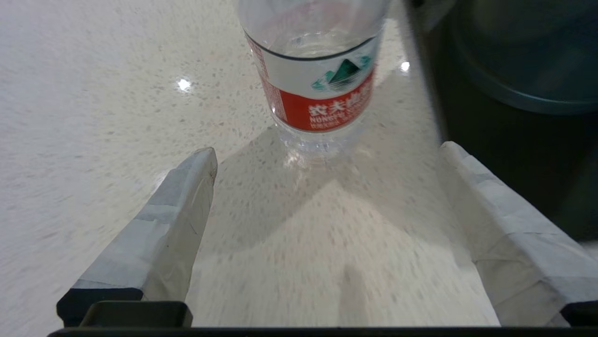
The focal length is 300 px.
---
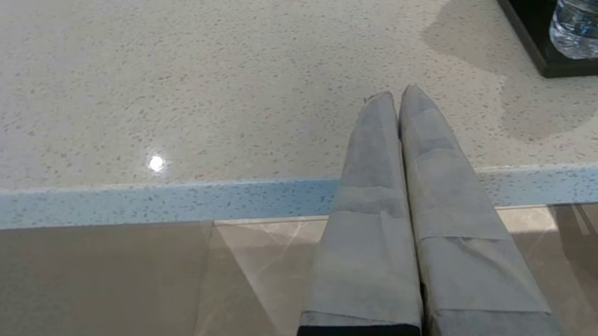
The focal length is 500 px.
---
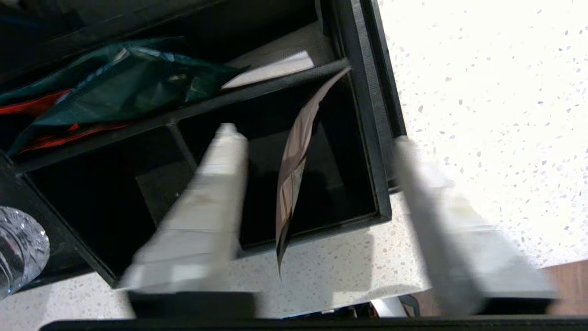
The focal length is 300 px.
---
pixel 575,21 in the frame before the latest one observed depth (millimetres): 322
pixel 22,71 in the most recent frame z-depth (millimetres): 114
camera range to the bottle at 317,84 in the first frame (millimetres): 136
